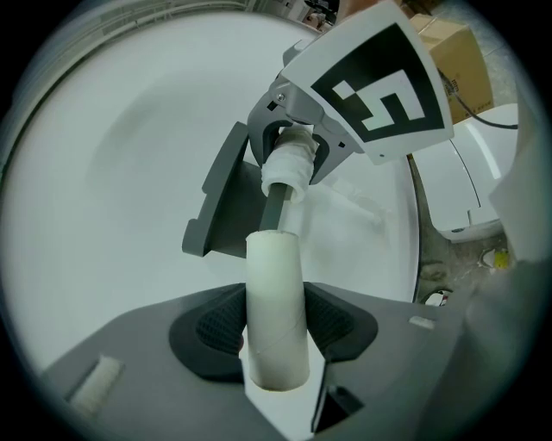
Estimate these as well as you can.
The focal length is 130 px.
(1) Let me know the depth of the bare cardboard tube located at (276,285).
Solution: 8.3 cm
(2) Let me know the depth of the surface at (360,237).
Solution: 32.3 cm
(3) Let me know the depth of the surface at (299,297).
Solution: 8.6 cm
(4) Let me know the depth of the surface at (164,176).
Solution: 16.7 cm
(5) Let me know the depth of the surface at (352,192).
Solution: 33.3 cm
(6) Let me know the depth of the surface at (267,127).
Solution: 11.6 cm
